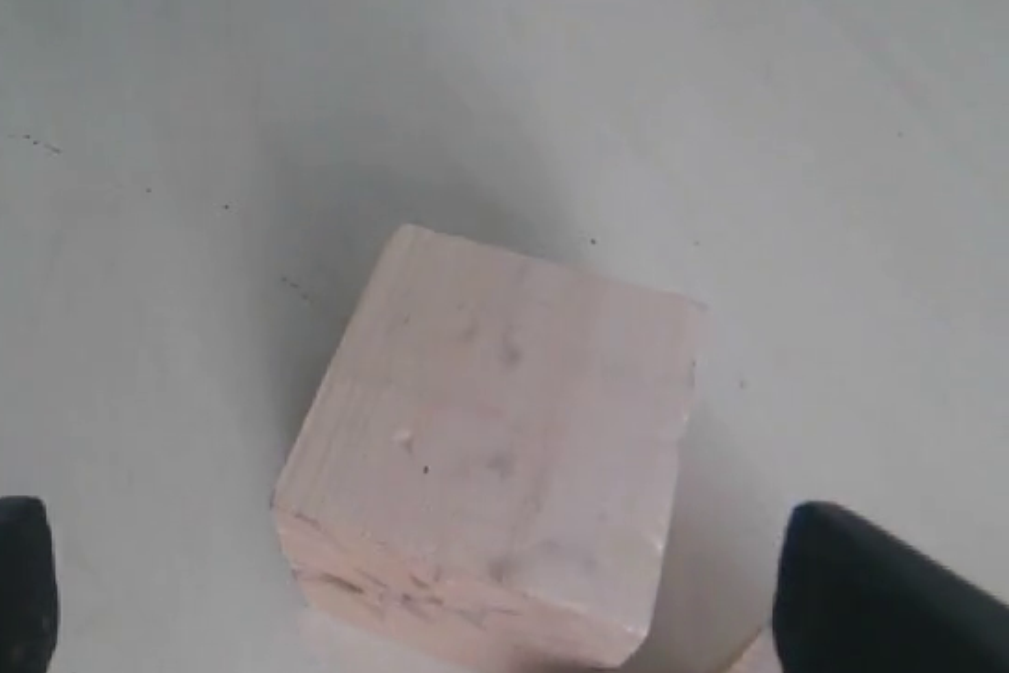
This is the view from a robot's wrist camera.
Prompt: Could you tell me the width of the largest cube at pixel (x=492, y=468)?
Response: Best guess: 7.4 cm.

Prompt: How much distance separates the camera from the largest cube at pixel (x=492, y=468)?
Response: Approximately 17.9 cm.

